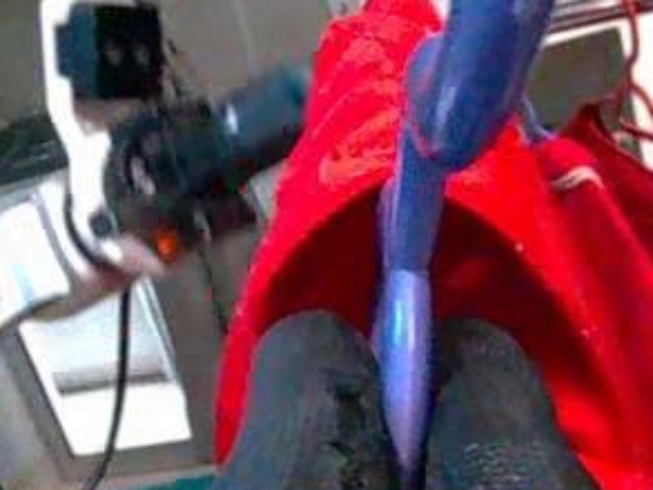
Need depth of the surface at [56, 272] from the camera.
Approx. 388 mm

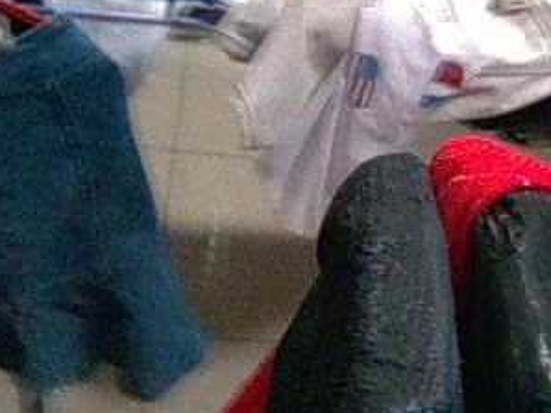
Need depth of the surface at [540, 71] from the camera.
Approx. 738 mm

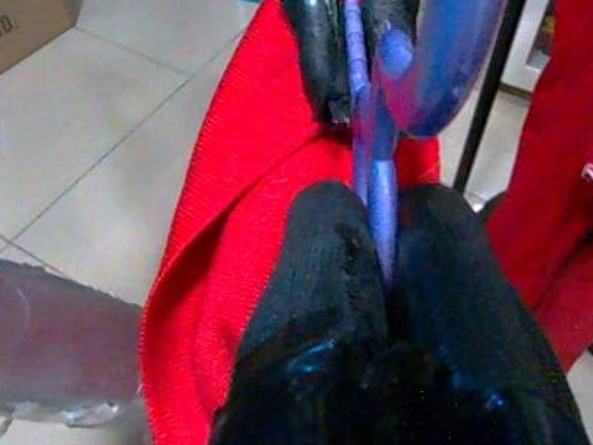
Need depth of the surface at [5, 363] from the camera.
Approx. 365 mm

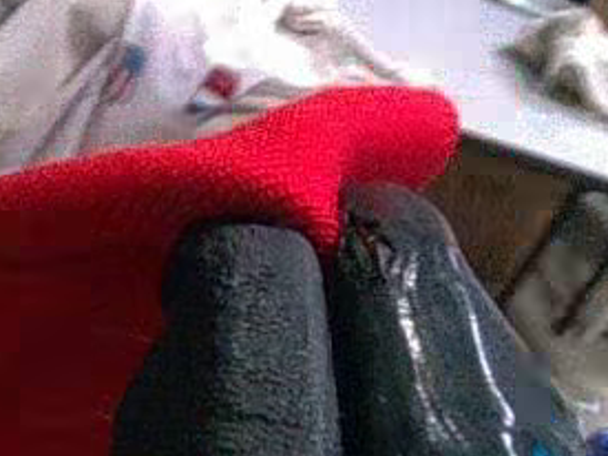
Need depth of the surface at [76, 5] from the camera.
Approx. 724 mm

